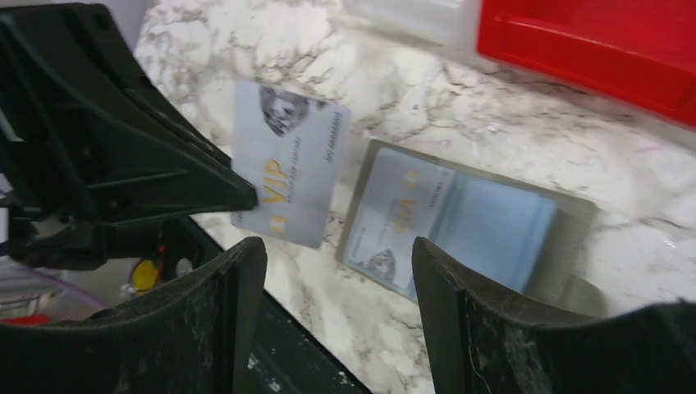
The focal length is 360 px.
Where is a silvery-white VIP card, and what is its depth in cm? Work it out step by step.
Position in the image: (290, 127)
Edges: (232, 153), (335, 177)
Span in the image = √((335 - 232)² + (177 - 153)²) = 106 px
Real span ≈ 5.3 cm
Distance = focal length × real span / span in the image = 360 × 5.3 / 106 = 18.0 cm
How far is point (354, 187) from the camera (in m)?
0.297
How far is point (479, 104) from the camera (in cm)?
24.3
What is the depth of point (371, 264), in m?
0.269
